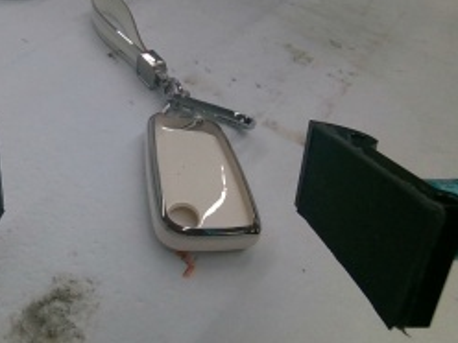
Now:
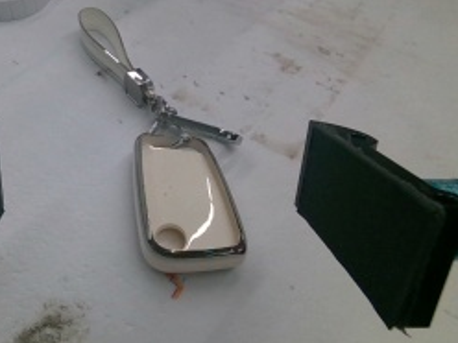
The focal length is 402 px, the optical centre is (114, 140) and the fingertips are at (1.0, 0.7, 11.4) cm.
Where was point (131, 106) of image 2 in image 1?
[142, 87]
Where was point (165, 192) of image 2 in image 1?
[178, 172]
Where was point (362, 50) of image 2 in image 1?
[374, 45]
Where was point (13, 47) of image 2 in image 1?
[23, 25]
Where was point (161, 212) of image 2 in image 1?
[174, 192]
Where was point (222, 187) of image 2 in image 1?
[235, 169]
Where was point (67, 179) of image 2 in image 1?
[77, 156]
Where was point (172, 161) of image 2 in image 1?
[185, 142]
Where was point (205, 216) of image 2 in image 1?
[218, 196]
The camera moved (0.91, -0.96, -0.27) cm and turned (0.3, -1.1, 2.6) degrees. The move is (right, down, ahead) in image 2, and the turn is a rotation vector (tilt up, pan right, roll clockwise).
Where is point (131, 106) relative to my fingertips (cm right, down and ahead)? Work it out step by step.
Match in image 1: (142, 87)
Lens distortion: small
Without the rotation = (142, 87) rotated by (-0.3, 1.1, -2.6) degrees = (147, 88)
Parallax in y = 88 - 106 = -18 px
Pixels from centre = 88 - 140 = -52 px
Depth = (focal length * move down - pixels from centre * move ahead) / parallax = (402 * (-0.96) - (-52) * (-0.27)) / (-18) = (-385.92 - 14.04) / (-18) = -399.96 / (-18) = 22.2 cm
Right of the camera = (x - centre x) * depth / focal length = (131 - 114) * 22.2 / 402 = 0.9 cm
Down from the camera = (y - centre y) * depth / focal length = (106 - 140) * 22.2 / 402 = -1.9 cm
From the fingertips = (right, down, depth) - fingertips = (0.9, -1.9, 22.2) - (1.0, 0.7, 11.4) = (-0.1, -2.6, 10.8) cm
Is that point where the fingertips would close? no
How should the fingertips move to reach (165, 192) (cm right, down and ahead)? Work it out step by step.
Match in image 1: (178, 172)
Lens distortion: small
Without the rotation = (178, 172) rotated by (-0.3, 1.1, -2.6) degrees = (187, 171)
Parallax in x = 187 - 165 = 22 px
Pixels from centre = 187 - 114 = 73 px
Depth = (focal length * move right - pixels from centre * move ahead) / parallax = (402 * 0.91 - 73 * (-0.27)) / 22 = (365.82 - (-19.71)) / 22 = 385.53 / 22 = 17.5 cm
Right of the camera = (x - centre x) * depth / focal length = (165 - 114) * 17.5 / 402 = 2.2 cm
Down from the camera = (y - centre y) * depth / focal length = (192 - 140) * 17.5 / 402 = 2.3 cm
From the fingertips = (right, down, depth) - fingertips = (2.2, 2.3, 17.5) - (1.0, 0.7, 11.4) = (1.2, 1.6, 6.1) cm
Is that point where the fingertips would close? no
